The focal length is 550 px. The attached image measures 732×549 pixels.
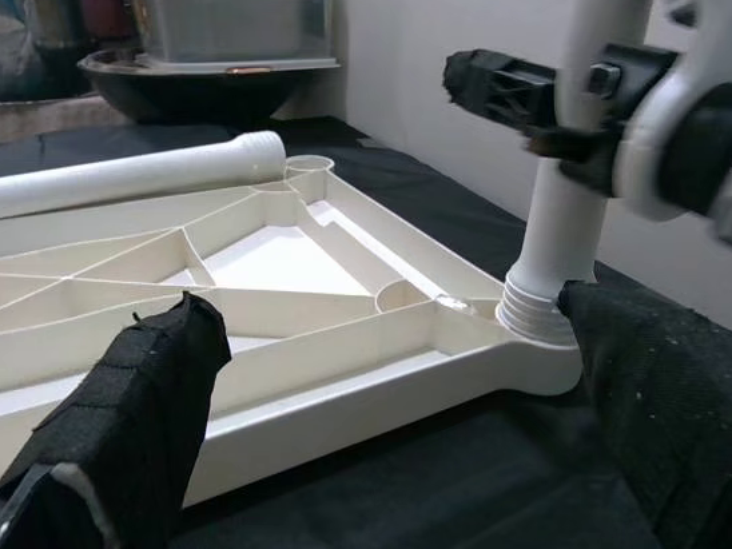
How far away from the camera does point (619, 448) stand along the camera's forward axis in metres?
0.085

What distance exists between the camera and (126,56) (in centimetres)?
85.1

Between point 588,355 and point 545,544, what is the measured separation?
15.9 centimetres

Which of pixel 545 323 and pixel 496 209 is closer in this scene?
pixel 545 323

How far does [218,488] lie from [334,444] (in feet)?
0.174

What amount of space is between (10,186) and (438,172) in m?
0.429

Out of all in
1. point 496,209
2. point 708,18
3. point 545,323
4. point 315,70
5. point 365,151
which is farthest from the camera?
point 315,70

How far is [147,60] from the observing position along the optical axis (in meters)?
0.771

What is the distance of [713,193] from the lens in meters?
0.174

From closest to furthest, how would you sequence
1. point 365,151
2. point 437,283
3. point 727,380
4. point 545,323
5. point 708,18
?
point 727,380 < point 708,18 < point 545,323 < point 437,283 < point 365,151

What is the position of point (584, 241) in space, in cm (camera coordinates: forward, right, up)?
(27.4, 11.0, 1.7)

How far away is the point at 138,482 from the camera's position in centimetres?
6.9

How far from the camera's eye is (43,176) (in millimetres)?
433

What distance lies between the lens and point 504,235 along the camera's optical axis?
488 mm

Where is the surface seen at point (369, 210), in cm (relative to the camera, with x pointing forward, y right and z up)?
(46.9, 0.3, 5.6)

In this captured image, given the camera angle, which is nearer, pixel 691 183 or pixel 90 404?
pixel 90 404

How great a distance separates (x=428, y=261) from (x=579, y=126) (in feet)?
0.642

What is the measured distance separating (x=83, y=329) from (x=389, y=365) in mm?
169

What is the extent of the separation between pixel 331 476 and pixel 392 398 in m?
0.044

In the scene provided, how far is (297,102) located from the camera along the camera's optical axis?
90.3 cm

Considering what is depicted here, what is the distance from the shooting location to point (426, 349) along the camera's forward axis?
0.332 meters

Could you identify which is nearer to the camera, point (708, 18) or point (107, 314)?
point (708, 18)

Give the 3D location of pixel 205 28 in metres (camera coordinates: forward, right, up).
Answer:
(0.730, -0.221, 0.337)
